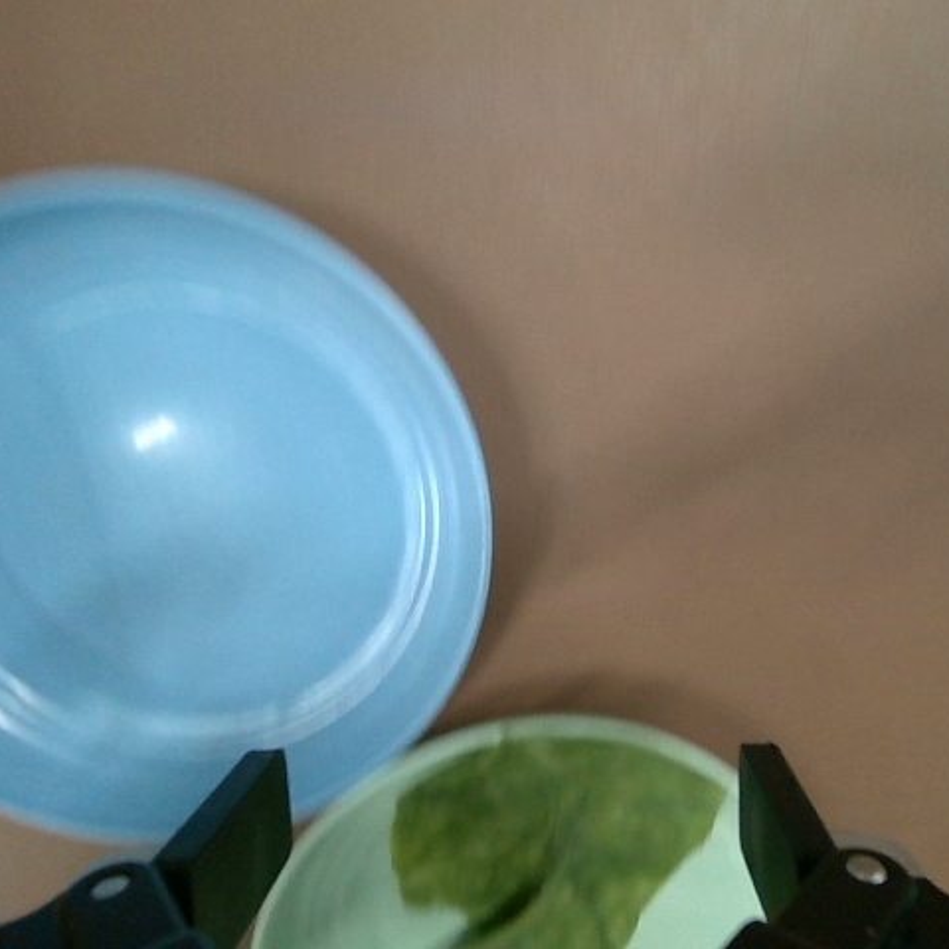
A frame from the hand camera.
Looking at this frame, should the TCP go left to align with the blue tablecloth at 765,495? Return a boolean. The camera can't see the blue tablecloth from here.
